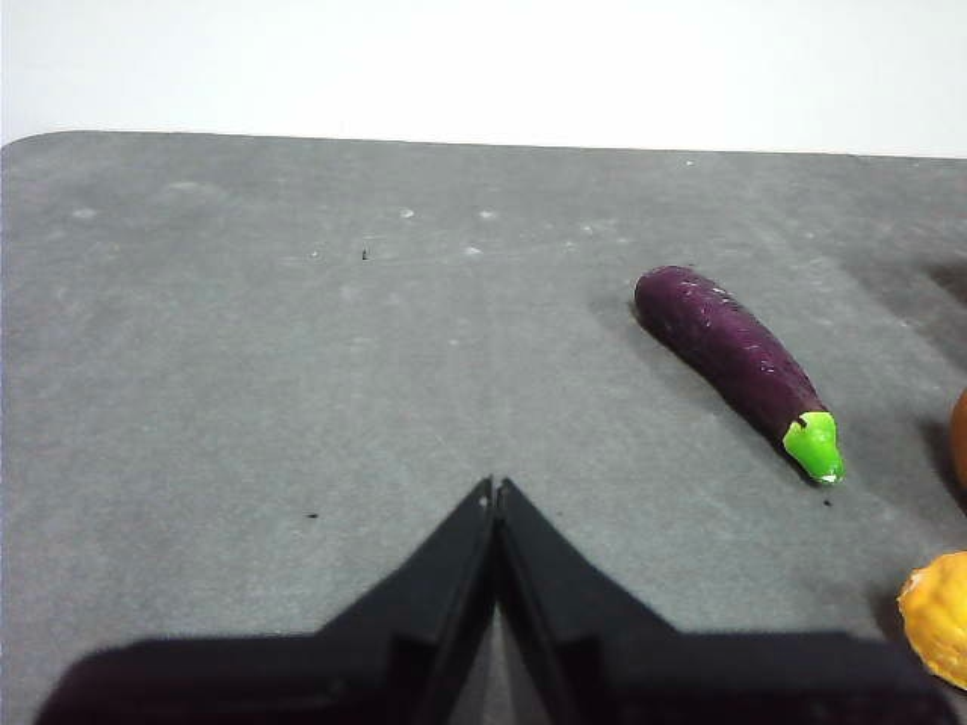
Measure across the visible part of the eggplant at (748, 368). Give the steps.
True span ≈ 3.8 cm
Edges: (724, 397), (775, 339)
Apparent span = sqrt((775 - 724)^2 + (397 - 339)^2) = 77 px
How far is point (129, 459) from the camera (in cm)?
29.5
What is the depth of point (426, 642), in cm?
7.2
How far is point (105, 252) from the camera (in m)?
0.458
